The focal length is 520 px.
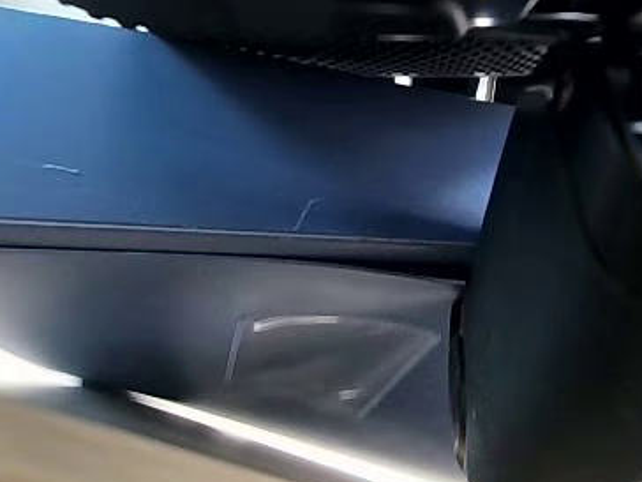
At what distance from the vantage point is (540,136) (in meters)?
0.056

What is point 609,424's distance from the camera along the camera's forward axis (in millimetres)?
63

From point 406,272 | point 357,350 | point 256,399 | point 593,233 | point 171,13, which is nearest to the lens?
point 593,233

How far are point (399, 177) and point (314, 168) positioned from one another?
15 mm

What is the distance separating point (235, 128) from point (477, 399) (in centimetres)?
6.2

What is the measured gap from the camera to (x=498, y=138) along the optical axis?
0.306 ft

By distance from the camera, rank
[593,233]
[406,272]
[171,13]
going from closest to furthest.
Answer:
[593,233] → [171,13] → [406,272]

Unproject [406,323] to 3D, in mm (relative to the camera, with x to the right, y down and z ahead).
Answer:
(17, 16, 105)

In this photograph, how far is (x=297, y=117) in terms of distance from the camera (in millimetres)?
97

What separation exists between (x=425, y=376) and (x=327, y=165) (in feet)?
0.184

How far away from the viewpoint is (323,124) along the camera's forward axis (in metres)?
0.097

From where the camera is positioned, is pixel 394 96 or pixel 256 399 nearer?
pixel 394 96

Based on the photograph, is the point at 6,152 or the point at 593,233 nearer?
the point at 593,233

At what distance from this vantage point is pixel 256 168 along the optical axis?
0.095 meters

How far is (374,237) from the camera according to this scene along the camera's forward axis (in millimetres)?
90

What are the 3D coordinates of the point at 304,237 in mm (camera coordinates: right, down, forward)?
(-3, -1, 91)

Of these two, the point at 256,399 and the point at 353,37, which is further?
the point at 256,399

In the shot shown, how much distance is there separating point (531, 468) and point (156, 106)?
0.087 metres

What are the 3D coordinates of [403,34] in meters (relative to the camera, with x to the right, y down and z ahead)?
(0.010, -0.025, 0.063)

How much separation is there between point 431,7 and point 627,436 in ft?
0.190

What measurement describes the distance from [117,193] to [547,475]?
8.3 cm

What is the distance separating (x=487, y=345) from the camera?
7.3cm

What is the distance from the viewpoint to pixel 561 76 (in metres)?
0.052
